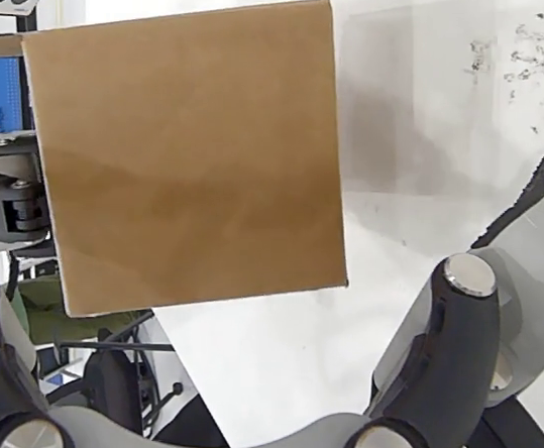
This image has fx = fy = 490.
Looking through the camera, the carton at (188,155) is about 13.1 centimeters away.
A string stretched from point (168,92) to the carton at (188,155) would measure 1.8 centimeters.
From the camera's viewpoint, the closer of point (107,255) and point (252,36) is point (252,36).
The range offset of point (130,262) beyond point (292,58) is 2.5 centimeters.
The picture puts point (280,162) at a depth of 13.3 centimeters.
